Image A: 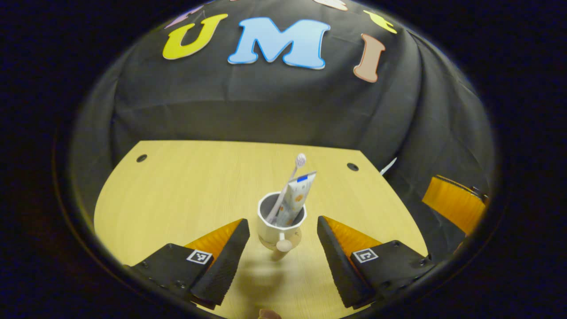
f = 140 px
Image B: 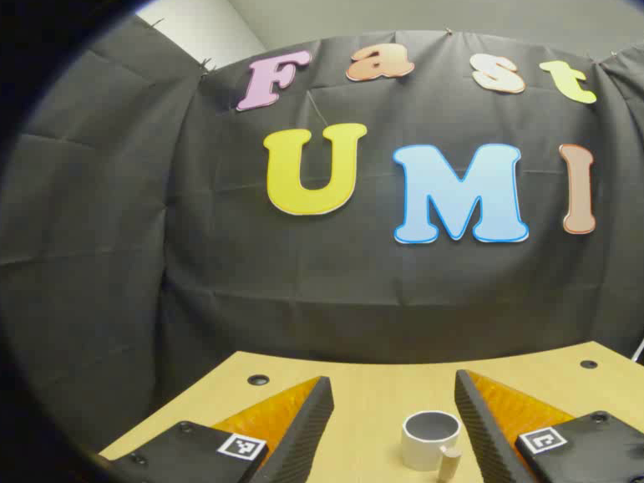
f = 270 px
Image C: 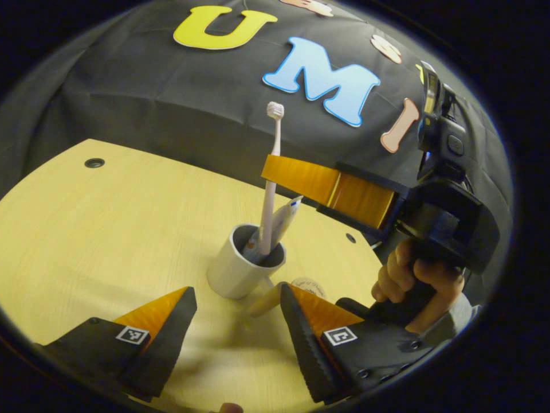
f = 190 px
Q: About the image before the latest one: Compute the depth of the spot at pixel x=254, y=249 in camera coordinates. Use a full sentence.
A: The spot at pixel x=254, y=249 is at a depth of 0.697 m.
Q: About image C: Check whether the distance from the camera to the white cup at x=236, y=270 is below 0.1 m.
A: nope
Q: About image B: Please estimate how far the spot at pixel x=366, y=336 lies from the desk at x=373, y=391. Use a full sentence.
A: As the crow flies, the spot at pixel x=366, y=336 to the desk at x=373, y=391 is 0.196 m.
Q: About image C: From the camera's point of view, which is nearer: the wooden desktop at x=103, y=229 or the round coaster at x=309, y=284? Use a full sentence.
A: For the wooden desktop at x=103, y=229 versus the round coaster at x=309, y=284, closer to the camera is the wooden desktop.
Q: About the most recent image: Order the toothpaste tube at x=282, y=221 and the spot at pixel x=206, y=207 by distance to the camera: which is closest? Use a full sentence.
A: Between the toothpaste tube at x=282, y=221 and the spot at pixel x=206, y=207, the one that comes first in depth is the toothpaste tube at x=282, y=221.
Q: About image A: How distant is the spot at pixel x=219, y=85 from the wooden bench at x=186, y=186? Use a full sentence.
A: In the real scene, the wooden bench at x=186, y=186 and the spot at pixel x=219, y=85 are separated by 0.393 m, point to point.
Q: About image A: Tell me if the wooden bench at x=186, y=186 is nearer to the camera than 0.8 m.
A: yep
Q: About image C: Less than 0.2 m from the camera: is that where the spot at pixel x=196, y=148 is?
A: nope
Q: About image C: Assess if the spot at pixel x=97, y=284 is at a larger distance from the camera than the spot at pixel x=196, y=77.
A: nope
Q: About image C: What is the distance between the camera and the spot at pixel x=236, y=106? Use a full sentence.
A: Measured from the camera, the spot at pixel x=236, y=106 is 0.445 m away.
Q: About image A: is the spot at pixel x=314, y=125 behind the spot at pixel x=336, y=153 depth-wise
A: nope
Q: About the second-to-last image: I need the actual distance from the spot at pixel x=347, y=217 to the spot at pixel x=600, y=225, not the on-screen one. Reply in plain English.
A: Straight-line distance, the spot at pixel x=347, y=217 to the spot at pixel x=600, y=225: 0.731 m.
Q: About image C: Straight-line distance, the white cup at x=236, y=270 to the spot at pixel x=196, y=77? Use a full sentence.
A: The real-world distance between the white cup at x=236, y=270 and the spot at pixel x=196, y=77 is approximately 0.547 m.
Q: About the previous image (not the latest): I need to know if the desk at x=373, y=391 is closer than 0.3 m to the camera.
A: nope
